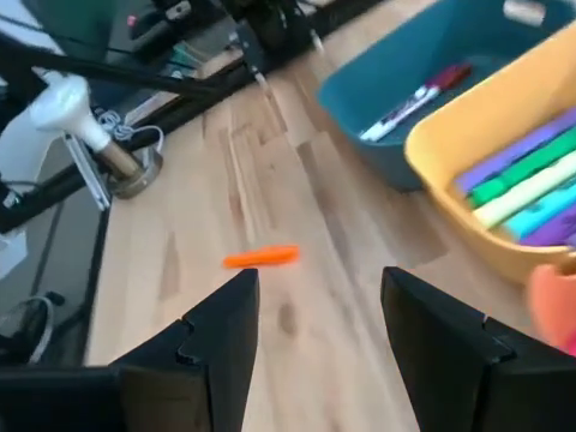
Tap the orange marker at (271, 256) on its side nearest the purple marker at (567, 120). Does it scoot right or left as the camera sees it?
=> Left.
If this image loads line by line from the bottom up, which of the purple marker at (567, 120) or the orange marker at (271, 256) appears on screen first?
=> The orange marker.
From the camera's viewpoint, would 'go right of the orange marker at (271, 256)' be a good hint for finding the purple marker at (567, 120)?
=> Yes.
